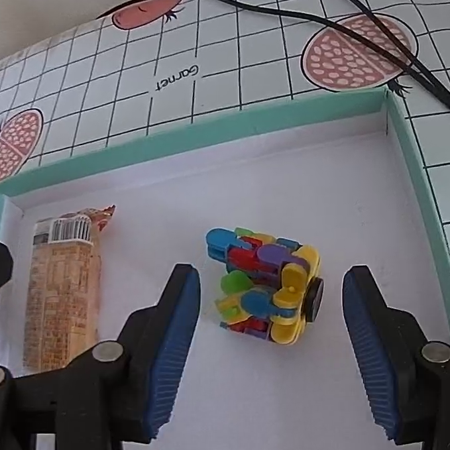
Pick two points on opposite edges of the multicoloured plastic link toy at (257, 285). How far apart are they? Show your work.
Real size ≈ 3.8 cm
Opposite edges: (222, 277), (321, 300)
Size in the image = √((321 − 222)² + (300 − 277)²) = 102 px
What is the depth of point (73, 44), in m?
0.306
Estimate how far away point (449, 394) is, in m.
0.061
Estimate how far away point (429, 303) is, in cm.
14.7
